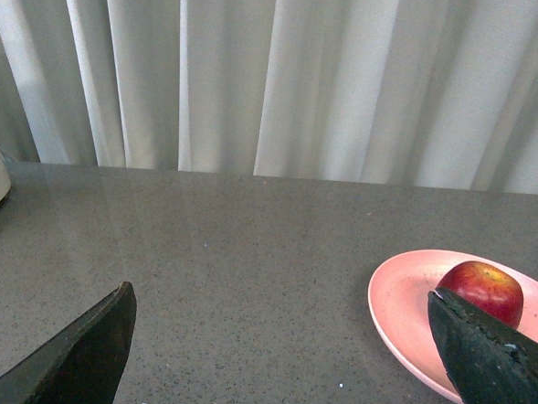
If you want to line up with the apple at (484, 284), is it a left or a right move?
right
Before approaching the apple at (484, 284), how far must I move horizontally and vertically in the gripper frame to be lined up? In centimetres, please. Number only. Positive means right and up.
[22.7, -16.3]
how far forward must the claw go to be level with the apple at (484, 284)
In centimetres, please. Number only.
19.9
